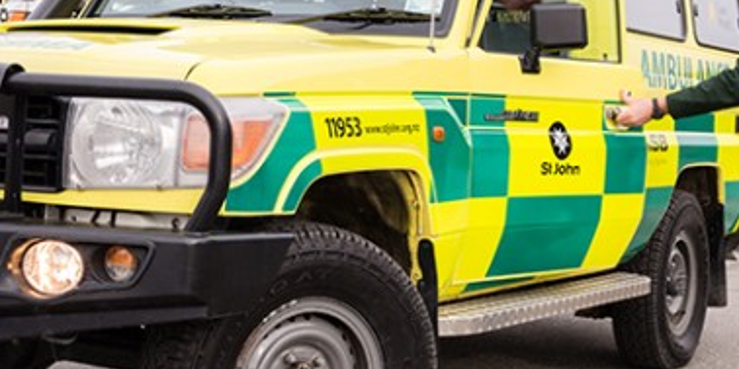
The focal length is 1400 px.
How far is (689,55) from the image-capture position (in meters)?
6.88

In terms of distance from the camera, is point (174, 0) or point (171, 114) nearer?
point (171, 114)

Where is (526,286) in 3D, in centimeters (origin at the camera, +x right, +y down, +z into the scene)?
(63, 41, 562)

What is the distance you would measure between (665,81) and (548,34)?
5.84 feet

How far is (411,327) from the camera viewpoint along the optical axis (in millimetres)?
4233

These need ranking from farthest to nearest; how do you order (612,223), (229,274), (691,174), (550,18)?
(691,174), (612,223), (550,18), (229,274)

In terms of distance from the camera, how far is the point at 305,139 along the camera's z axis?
396 centimetres

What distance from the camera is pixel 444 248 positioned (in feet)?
15.4

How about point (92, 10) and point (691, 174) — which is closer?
point (92, 10)

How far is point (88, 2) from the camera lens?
18.4ft

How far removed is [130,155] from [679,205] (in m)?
3.59

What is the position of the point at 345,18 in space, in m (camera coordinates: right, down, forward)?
(-0.09, -0.59, 4.95)

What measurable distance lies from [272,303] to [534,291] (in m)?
1.86

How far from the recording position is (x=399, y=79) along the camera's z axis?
4457mm

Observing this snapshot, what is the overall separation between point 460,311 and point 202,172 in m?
1.50

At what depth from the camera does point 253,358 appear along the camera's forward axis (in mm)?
3977

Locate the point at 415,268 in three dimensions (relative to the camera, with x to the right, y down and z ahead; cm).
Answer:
(15, 27, 458)

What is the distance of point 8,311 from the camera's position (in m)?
3.62

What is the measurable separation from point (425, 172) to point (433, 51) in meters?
0.44

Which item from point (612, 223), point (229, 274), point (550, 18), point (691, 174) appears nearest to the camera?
point (229, 274)

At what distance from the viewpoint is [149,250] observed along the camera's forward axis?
358 cm

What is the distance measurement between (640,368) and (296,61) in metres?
3.41

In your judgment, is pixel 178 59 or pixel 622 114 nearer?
pixel 178 59
